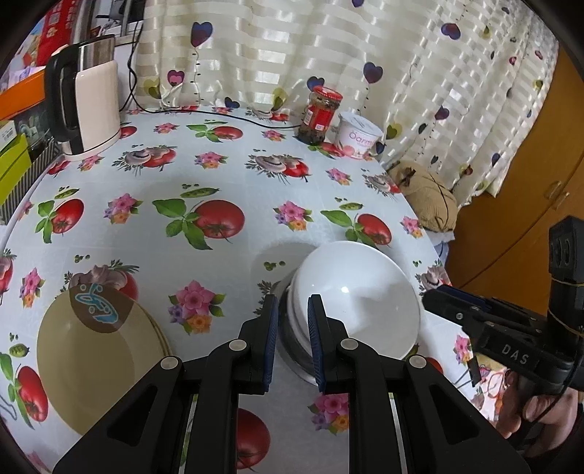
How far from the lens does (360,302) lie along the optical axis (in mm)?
171

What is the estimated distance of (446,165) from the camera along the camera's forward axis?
2.420 ft

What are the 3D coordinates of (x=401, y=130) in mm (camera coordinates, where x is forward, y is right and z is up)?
(579, 350, 362)

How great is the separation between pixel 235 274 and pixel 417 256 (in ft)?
0.983

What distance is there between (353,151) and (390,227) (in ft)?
0.729

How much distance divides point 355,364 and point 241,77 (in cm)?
57.1

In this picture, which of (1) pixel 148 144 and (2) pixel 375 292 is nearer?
(2) pixel 375 292

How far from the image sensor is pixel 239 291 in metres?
0.227

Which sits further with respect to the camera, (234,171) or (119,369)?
(234,171)

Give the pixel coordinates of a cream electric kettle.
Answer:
[88,106]

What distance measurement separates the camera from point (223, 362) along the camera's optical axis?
67 mm

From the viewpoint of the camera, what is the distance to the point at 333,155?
478 millimetres

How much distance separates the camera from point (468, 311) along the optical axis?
0.116 m

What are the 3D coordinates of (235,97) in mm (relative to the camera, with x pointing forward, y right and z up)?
(466, -137, 373)

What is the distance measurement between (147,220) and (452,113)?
0.937 m

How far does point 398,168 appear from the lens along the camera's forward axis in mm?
671

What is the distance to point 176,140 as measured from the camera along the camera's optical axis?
35.8cm

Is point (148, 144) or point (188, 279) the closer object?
point (188, 279)
